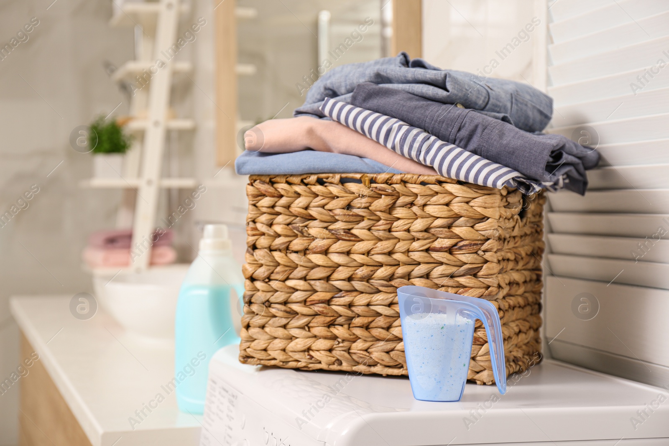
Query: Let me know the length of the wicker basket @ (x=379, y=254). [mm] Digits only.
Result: 341
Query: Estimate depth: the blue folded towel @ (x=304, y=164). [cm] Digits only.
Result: 107.9
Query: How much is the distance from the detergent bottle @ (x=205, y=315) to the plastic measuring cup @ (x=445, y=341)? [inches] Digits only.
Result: 17.6
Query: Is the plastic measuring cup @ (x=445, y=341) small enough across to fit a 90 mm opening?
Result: No.
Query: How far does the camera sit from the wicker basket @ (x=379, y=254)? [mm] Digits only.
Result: 1053
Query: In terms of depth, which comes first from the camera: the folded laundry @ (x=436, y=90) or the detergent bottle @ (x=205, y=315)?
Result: folded laundry
